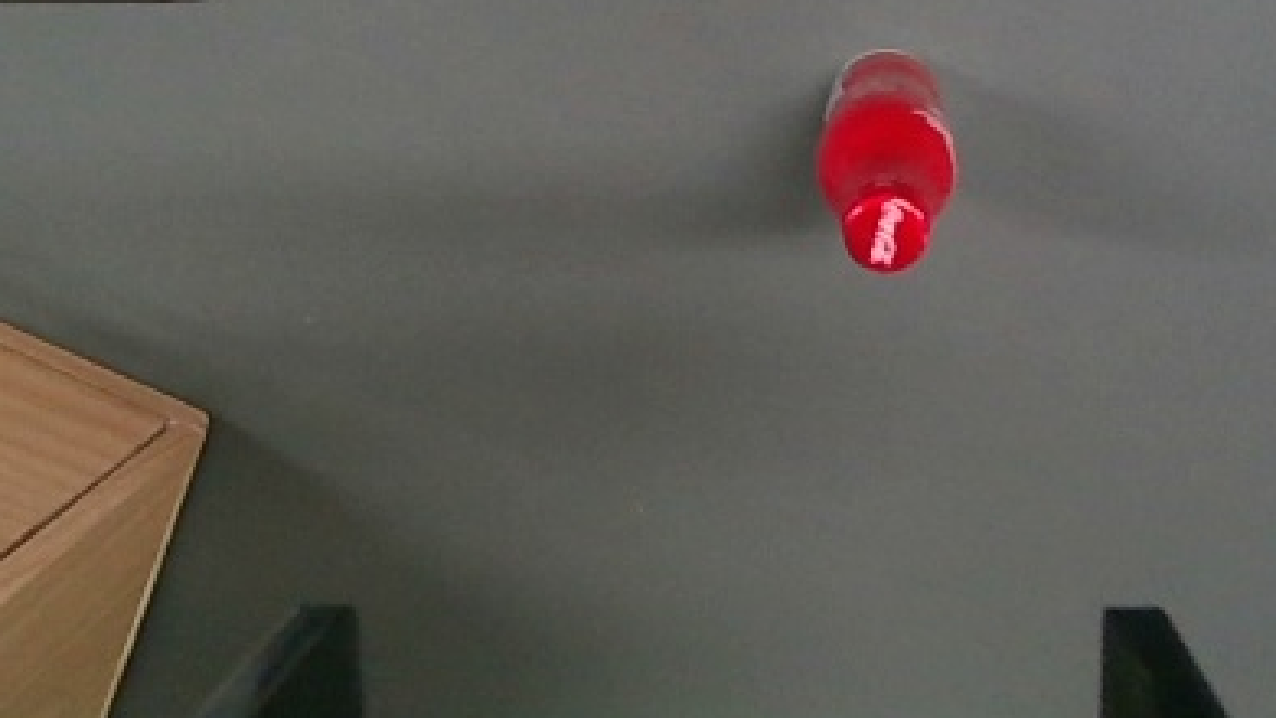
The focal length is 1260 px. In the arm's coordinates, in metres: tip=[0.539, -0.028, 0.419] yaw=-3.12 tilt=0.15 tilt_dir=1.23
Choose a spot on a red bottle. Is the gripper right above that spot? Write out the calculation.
Red bottle: at (886, 161)
Where the gripper would land: (827, 60)
Error right in the image ≈ 0.024 m
Error up in the image ≈ -0.011 m
Image right, in the arm's axes = (cos(yaw), sin(yaw)) = (cos(-3.12), sin(-3.12)) = (-1.000, -0.022)
Image up, in the arm's axes = (-sin(yaw), cos(yaw)) = (0.022, -1.000)
Move = error right × image right + error up × image up = 0.024 × (-1.000, -0.022) + (-0.011) × (0.022, -1.000) = (-0.024, 0.010) m
Goal = tip + move = (0.539, -0.028) + (-0.024, 0.010) = (0.515, -0.018) m
Length of the move = √((-0.024)² + 0.010²) = 0.026 m
Lined up (within 0.02 m)? 0.026 ≥ 0.02, so no
